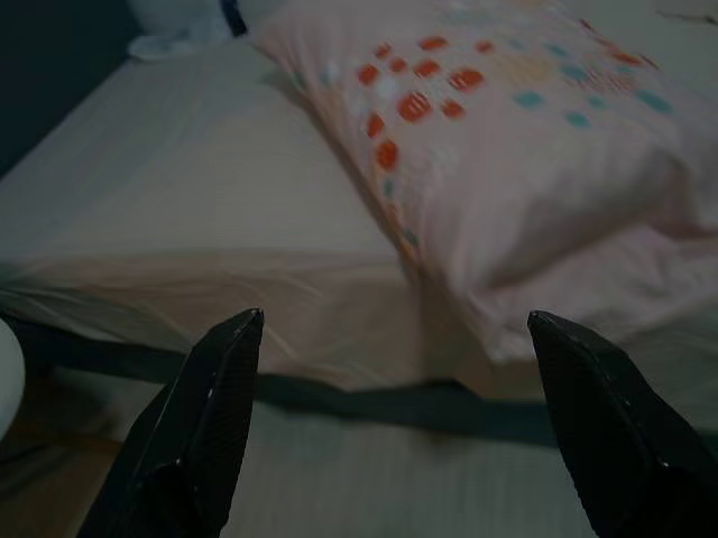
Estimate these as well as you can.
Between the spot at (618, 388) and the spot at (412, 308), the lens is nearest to the spot at (618, 388).
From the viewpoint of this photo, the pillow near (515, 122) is 40.8 centimetres away.
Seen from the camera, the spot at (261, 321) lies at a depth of 11.2 centimetres.
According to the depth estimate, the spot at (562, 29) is 50.6 centimetres from the camera.
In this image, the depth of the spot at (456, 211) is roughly 36.9 centimetres.
